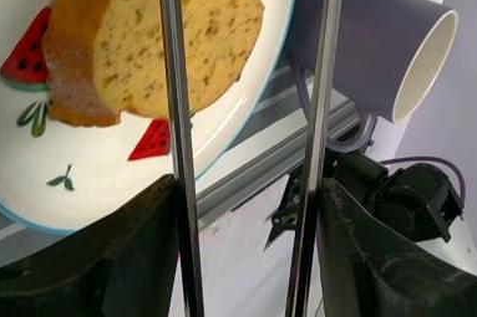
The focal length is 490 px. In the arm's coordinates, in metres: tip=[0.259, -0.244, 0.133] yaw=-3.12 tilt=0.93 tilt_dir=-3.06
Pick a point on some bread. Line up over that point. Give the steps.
Bread: pixel (102, 40)
Spot straight below the gripper: (42, 59)
Gap right in the image ~ 0.017 m
Gap up in the image ~ 0.007 m
Image right, in the arm's axes = (cos(yaw), sin(yaw)) = (cos(-3.12), sin(-3.12)) = (-1.000, -0.022)
Image up, in the arm's axes = (-sin(yaw), cos(yaw)) = (0.022, -1.000)
Move = gap right * image right + gap up * image up = 0.017 * (-1.000, -0.022) + 0.007 * (0.022, -1.000) = (-0.017, -0.007) m
Goal = tip + move = (0.259, -0.244) + (-0.017, -0.007) = (0.242, -0.251) m
Distance to move = sqrt((-0.017)**2 + (-0.007)**2) = 0.018 m
Lined up before moving (within 0.02 m)? 0.018 < 0.02, so yes
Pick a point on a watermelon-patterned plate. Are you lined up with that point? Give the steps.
Watermelon-patterned plate: pixel (55, 177)
Spot straight below the gripper: (42, 59)
Gap right in the image ~ -0.015 m (measured parallel to the ground, though from here the point appears right of the landing spot)
Gap up in the image ~ -0.067 m
Image right, in the arm's axes = (cos(yaw), sin(yaw)) = (cos(-3.12), sin(-3.12)) = (-1.000, -0.022)
Image up, in the arm's axes = (-sin(yaw), cos(yaw)) = (0.022, -1.000)
Move = gap right * image right + gap up * image up = -0.015 * (-1.000, -0.022) + (-0.067) * (0.022, -1.000) = (0.014, 0.067) m
Goal = tip + move = (0.259, -0.244) + (0.014, 0.067) = (0.273, -0.177) m
Distance to move = sqrt(0.014**2 + 0.067**2) = 0.068 m
Lined up (within 0.02 m)? 0.068 >= 0.02, so no
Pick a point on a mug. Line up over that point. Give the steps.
Mug: pixel (395, 37)
Spot straight below the gripper: (42, 59)
Gap right in the image ~ 0.174 m
Gap up in the image ~ -0.061 m (measured parallel to the ground, though from here the point appears above the landing spot)
Image right, in the arm's axes = (cos(yaw), sin(yaw)) = (cos(-3.12), sin(-3.12)) = (-1.000, -0.022)
Image up, in the arm's axes = (-sin(yaw), cos(yaw)) = (0.022, -1.000)
Move = gap right * image right + gap up * image up = 0.174 * (-1.000, -0.022) + (-0.061) * (0.022, -1.000) = (-0.175, 0.057) m
Goal = tip + move = (0.259, -0.244) + (-0.175, 0.057) = (0.084, -0.187) m
Distance to move = sqrt((-0.175)**2 + 0.057**2) = 0.184 m
Lined up before moving (within 0.02 m)? 0.184 >= 0.02, so no
